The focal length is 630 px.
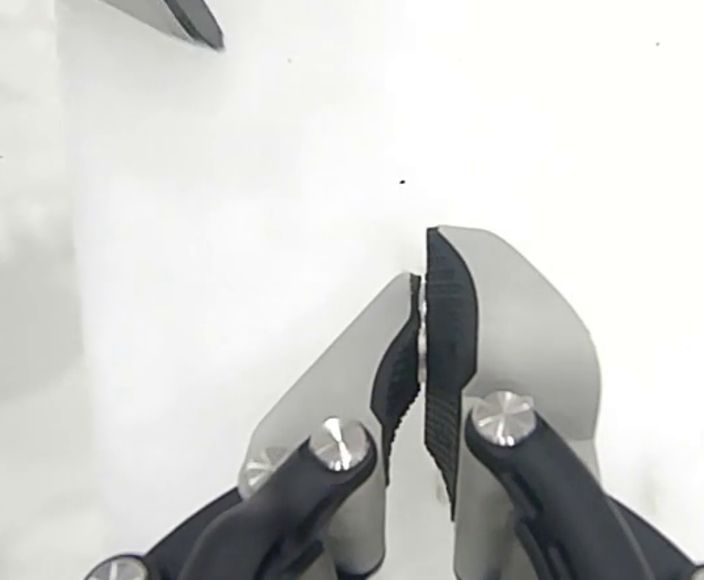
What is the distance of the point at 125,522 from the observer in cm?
17.8

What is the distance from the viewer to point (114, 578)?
0.073m

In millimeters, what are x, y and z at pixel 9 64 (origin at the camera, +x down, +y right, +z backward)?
(-94, -140, -262)

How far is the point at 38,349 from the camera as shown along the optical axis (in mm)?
215

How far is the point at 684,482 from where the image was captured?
0.626ft

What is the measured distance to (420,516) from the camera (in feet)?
0.630

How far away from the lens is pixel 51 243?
23.1 centimetres

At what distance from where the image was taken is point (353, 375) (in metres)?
0.097

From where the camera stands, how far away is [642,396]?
0.640 feet

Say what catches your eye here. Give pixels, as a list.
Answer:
- clear sheet (595, 71)
